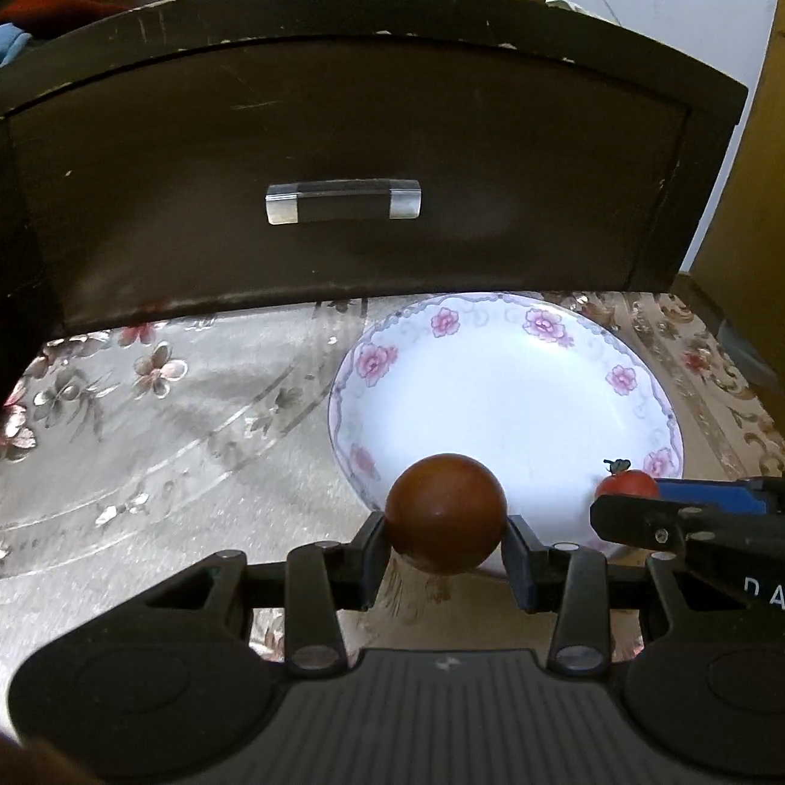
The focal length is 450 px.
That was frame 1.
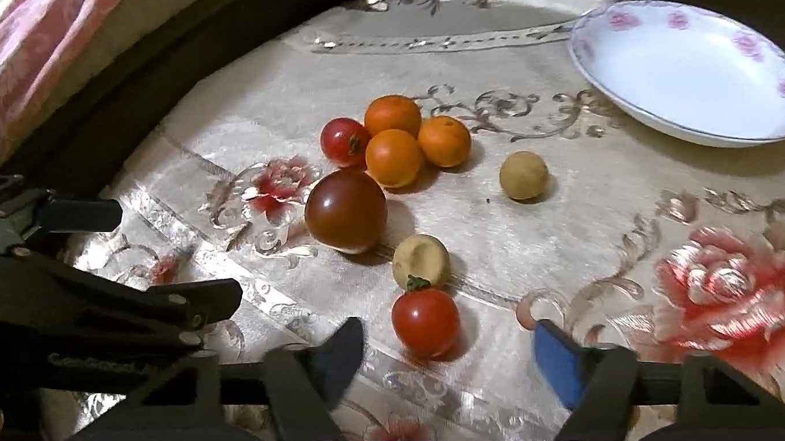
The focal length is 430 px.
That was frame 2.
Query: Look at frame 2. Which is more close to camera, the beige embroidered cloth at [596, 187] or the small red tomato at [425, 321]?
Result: The small red tomato
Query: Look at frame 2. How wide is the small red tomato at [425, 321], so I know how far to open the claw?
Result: 30 mm
